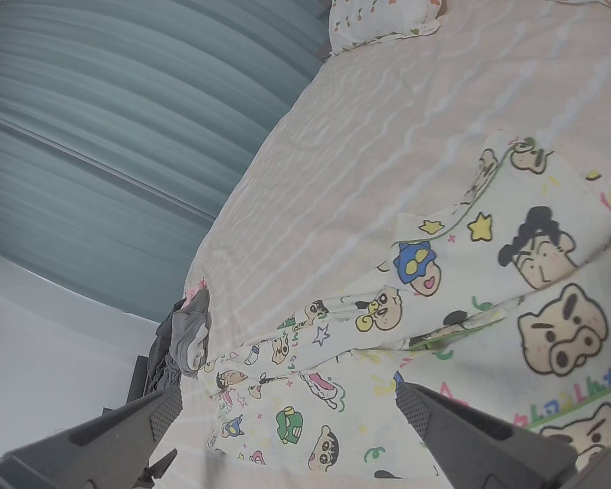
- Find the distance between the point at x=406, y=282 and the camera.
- about 17.8 centimeters
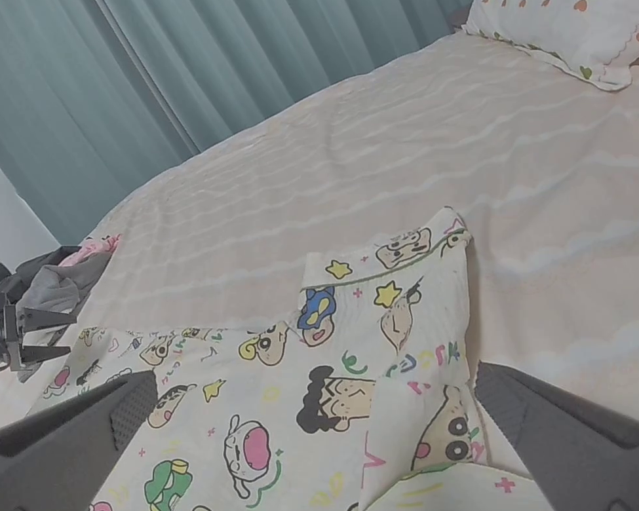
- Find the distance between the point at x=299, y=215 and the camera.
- about 44.8 centimeters
